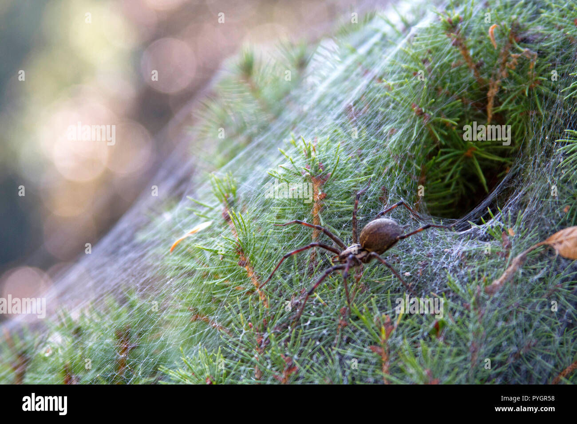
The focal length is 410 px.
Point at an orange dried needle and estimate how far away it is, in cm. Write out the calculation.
Pixel: (191, 233)
Endpoints: (170, 247), (211, 221)
Size in pixels = √((211 - 170)² + (247 - 221)²) = 49 px
Physical size ≈ 1.3 cm
Depth = focal length · physical size / size in pixels = 410 · 1.3 / 49 = 10.9 cm
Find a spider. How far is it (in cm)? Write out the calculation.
Pixel: (359, 246)
Endpoints: (259, 288), (451, 225)
Size in pixels = √((451 - 259)² + (288 - 225)²) = 202 px
Physical size ≈ 4.9 cm
Depth = focal length · physical size / size in pixels = 410 · 4.9 / 202 = 9.9 cm
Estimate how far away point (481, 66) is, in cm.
10.3
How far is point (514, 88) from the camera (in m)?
0.10
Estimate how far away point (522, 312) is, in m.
0.07
